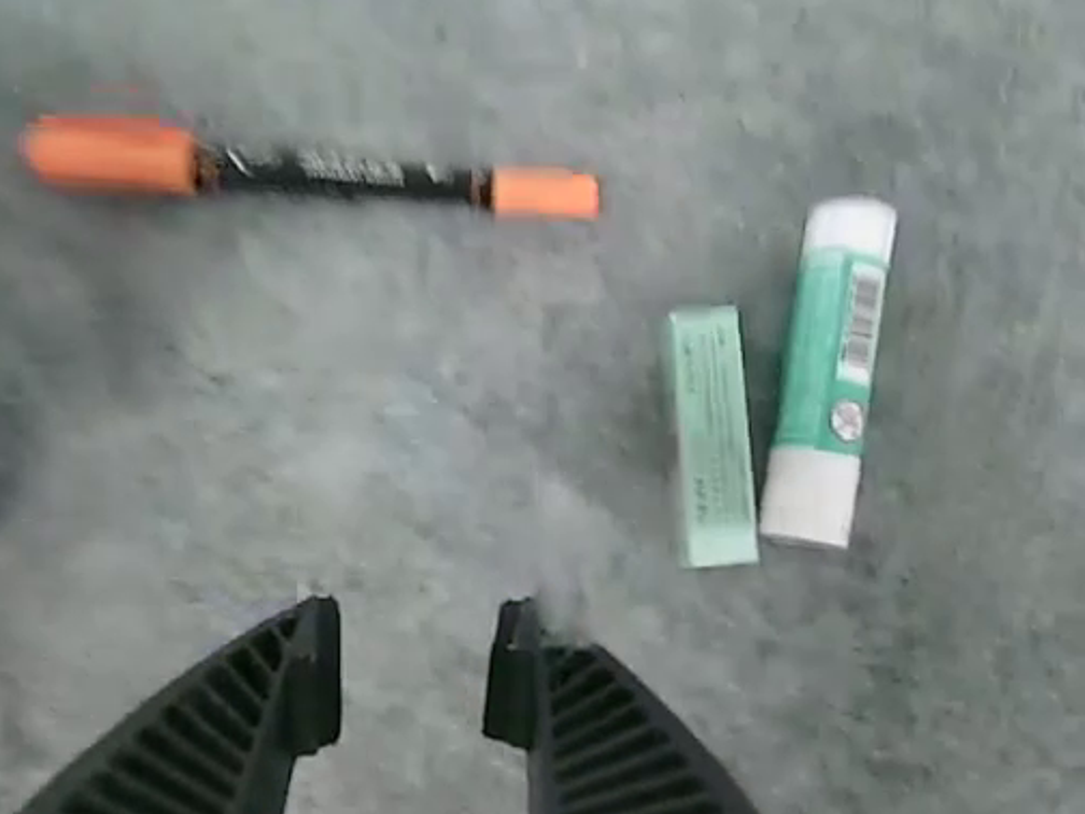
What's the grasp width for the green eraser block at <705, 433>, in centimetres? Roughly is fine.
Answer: About 2 cm.
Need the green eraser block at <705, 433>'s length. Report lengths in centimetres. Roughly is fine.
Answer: About 6 cm.
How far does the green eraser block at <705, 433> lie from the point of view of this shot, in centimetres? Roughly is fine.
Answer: About 24 cm.
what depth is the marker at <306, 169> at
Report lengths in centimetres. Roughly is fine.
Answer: About 26 cm.
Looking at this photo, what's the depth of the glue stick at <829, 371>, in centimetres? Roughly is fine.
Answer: About 23 cm.
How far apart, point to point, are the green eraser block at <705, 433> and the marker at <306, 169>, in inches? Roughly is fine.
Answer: About 5 in.
